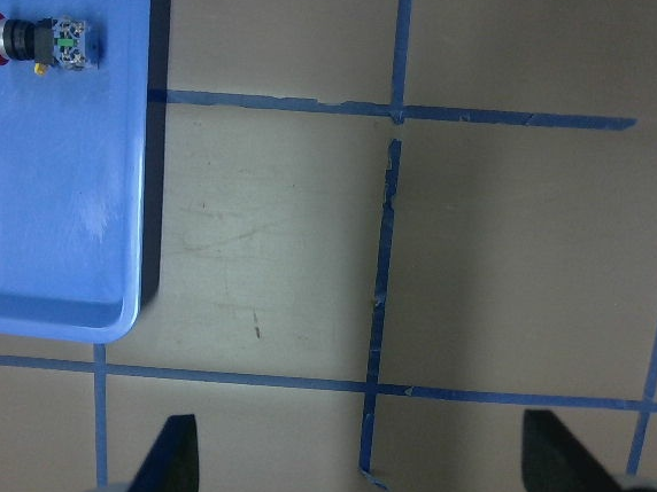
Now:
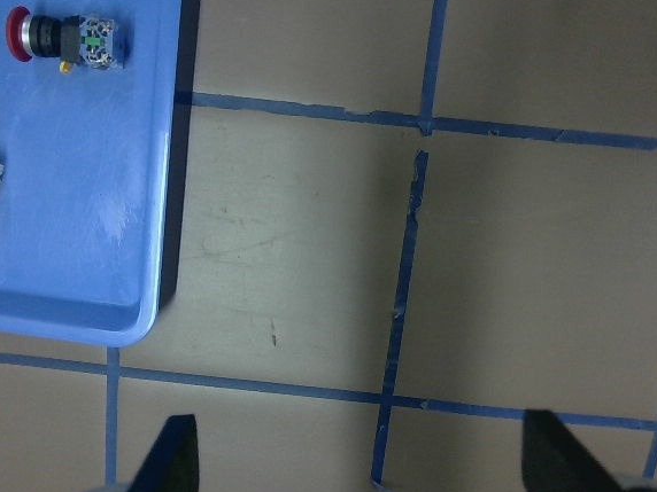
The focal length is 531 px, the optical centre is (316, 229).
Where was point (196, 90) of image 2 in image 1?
[171, 87]
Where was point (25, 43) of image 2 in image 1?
[0, 46]
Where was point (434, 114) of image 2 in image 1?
[405, 102]
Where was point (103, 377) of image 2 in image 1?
[91, 375]
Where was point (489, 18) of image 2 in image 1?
[455, 6]
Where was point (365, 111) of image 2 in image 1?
[337, 102]
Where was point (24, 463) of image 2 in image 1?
[16, 464]
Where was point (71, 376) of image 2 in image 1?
[59, 375]
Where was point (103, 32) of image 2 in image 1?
[76, 33]
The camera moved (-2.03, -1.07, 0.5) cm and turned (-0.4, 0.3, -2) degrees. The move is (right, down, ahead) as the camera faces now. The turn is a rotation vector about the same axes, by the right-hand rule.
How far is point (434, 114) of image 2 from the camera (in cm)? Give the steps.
Same point in image 1: (405, 102)
Lens distortion: small
With the camera's turn undone = (405, 102) rotated by (0.4, -0.3, 2) degrees = (407, 101)
Shift in x = 407 - 434 = -27 px
Pixels from centre = 407 - 316 = 91 px
Depth = (focal length * move right - pixels from centre * move ahead) / shift = (531 * (-2.03) - 91 * 0.5) / (-27) = (-1077.93 - 45.5) / (-27) = -1123.43 / (-27) = 41.6 cm
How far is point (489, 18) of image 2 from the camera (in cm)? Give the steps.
Same point in image 1: (455, 6)
Lens distortion: small
With the camera's turn undone = (455, 6) rotated by (0.4, -0.3, 2) degrees = (460, 7)
Shift in x = 460 - 489 = -29 px
Pixels from centre = 460 - 316 = 144 px
Depth = (focal length * move right - pixels from centre * move ahead) / shift = (531 * (-2.03) - 144 * 0.5) / (-29) = (-1077.93 - 72) / (-29) = -1149.93 / (-29) = 39.7 cm
